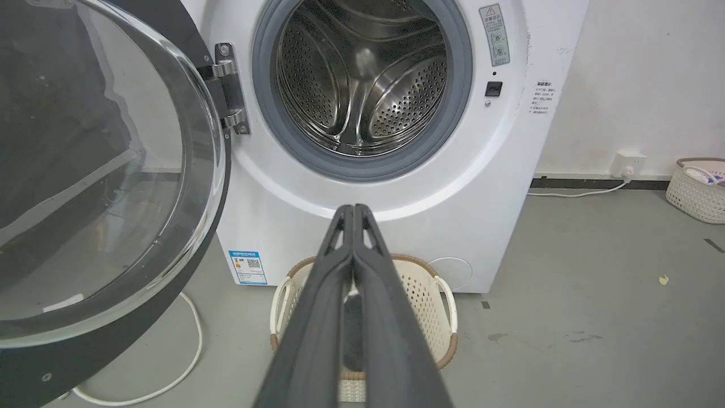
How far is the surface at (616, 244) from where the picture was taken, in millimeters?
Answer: It's 807 millimeters away.
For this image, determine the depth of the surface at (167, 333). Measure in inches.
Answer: About 23.7 inches from the camera.
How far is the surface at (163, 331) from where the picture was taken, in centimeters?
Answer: I'd say 60.8 centimeters.
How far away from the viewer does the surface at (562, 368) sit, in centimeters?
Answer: 52.5 centimeters, roughly.
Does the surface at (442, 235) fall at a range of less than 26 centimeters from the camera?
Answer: No.
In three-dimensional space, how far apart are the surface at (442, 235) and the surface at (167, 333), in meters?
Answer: roughly 0.638 meters
